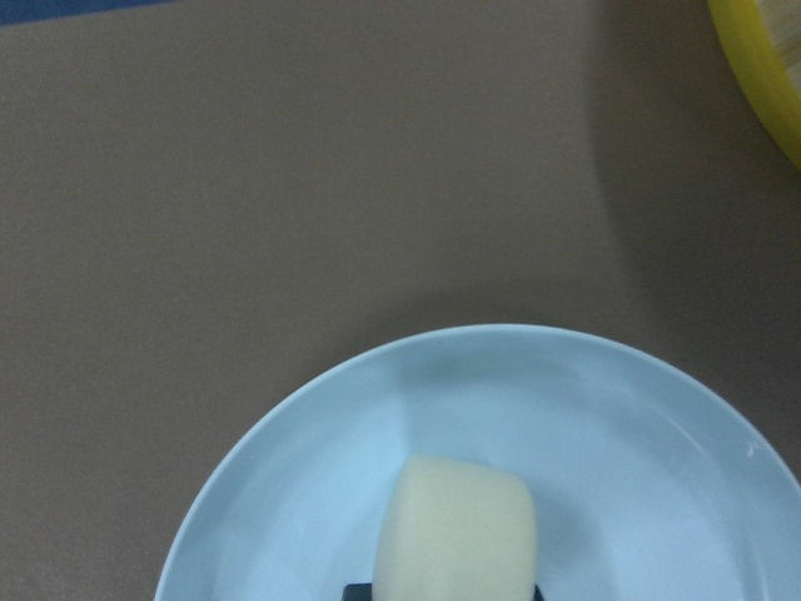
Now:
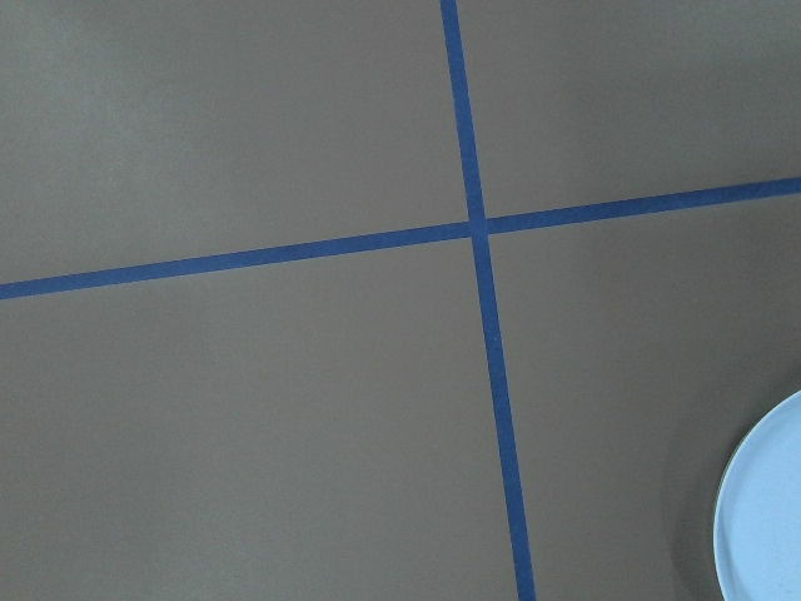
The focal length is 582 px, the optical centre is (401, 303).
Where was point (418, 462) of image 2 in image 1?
out of view
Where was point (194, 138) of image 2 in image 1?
out of view
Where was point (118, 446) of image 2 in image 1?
out of view
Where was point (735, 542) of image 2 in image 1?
out of view
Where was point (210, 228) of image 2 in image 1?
out of view
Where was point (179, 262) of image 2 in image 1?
out of view
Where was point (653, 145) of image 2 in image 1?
out of view
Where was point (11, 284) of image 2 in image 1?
out of view
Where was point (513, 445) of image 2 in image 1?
out of view
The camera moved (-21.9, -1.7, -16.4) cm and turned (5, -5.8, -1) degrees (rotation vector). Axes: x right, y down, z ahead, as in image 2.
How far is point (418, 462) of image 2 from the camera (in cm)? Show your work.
In image 1: out of view, so can't triangulate
Depth by eye ≈ 34.6 cm
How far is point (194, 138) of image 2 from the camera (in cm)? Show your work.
In image 1: out of view, so can't triangulate
Depth by eye ≈ 37.2 cm
